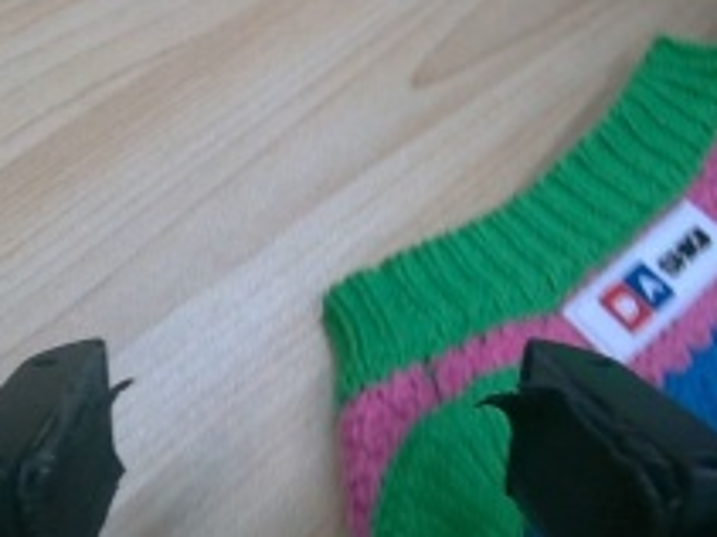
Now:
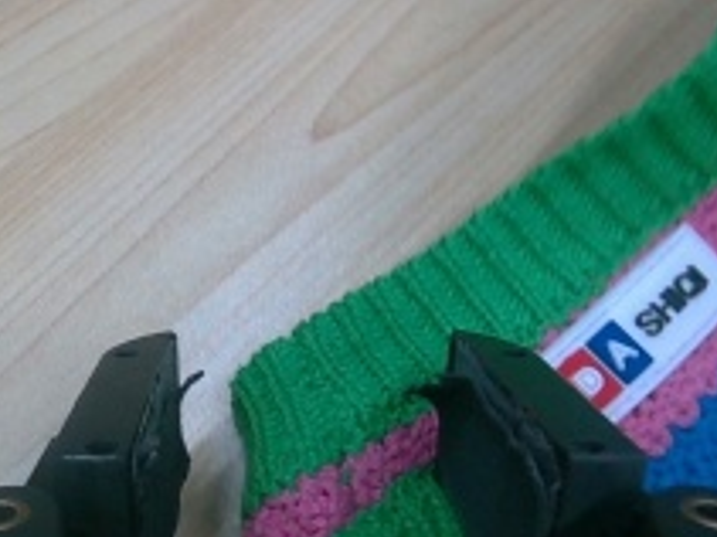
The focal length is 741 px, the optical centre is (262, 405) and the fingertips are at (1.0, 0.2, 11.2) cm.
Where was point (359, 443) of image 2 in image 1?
[440, 349]
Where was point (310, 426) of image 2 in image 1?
[400, 336]
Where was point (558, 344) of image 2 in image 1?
[600, 281]
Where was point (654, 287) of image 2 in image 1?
[669, 240]
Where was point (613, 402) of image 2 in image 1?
[645, 326]
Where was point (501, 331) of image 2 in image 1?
[552, 275]
